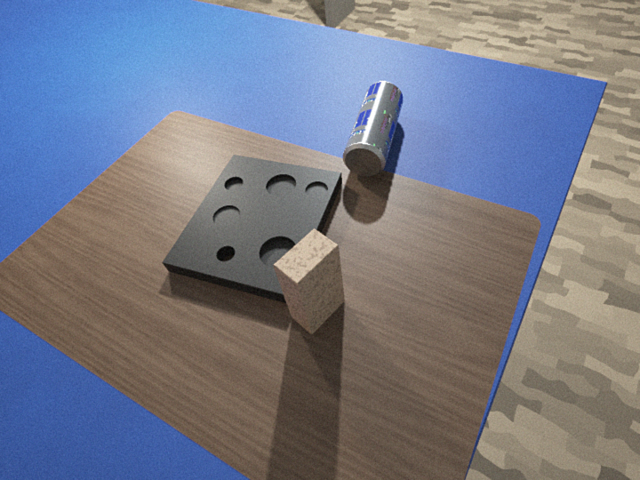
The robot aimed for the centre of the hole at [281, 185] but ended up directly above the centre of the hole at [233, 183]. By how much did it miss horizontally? 61 millimetres
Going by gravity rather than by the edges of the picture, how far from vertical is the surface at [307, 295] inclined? 0°
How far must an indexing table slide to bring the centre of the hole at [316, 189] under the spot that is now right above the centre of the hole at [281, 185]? 45 millimetres
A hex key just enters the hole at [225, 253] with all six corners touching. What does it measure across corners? 21 millimetres
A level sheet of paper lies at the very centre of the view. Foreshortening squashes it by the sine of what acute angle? 53°
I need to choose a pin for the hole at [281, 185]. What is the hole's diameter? 37 millimetres
